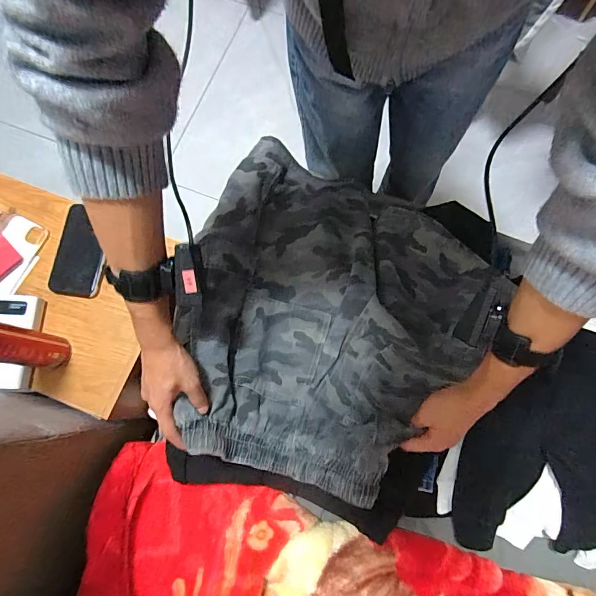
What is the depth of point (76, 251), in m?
0.609
